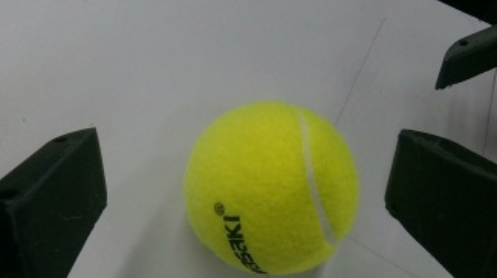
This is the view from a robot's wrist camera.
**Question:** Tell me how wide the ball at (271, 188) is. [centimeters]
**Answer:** 6.0 centimeters

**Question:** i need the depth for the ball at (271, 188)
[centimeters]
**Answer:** 10.0 centimeters

